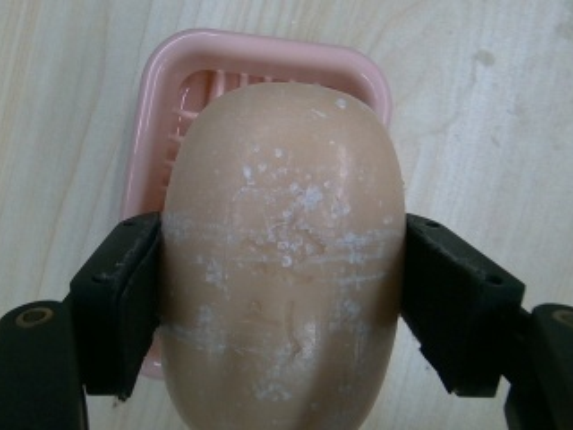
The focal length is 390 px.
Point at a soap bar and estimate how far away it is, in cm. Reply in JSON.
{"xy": [285, 210], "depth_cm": 7.4}
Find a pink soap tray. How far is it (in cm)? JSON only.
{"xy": [208, 61], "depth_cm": 13.8}
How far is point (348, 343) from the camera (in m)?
0.08
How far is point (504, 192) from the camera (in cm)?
15.4
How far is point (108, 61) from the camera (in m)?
0.17
